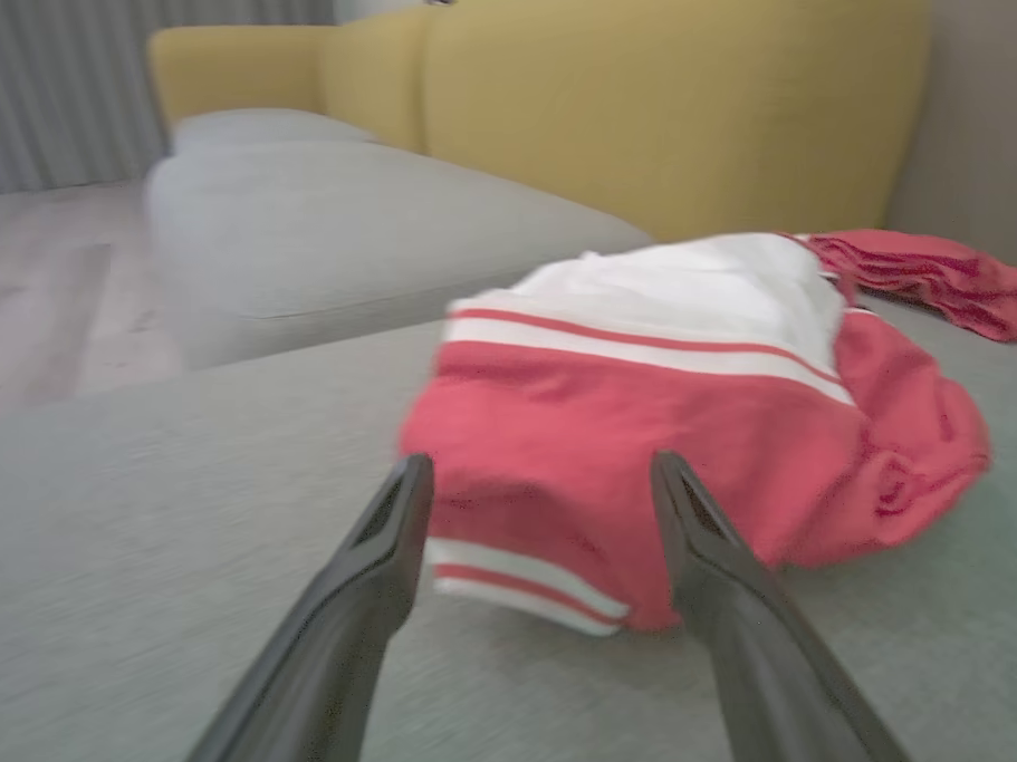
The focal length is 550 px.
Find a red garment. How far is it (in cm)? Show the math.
Pixel: (1008, 302)
Edge pixels: (939, 309), (959, 244)
Span in pixels = sqrt((959 - 939)^2 + (309 - 244)^2) = 68 px
Physical span: about 4.8 cm
Distance from the camera = focal length * physical span / span in pixels = 550 * 4.8 / 68 = 38.8 cm
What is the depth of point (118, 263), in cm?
159.8
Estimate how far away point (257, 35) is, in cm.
213.9
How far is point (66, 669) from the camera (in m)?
0.14
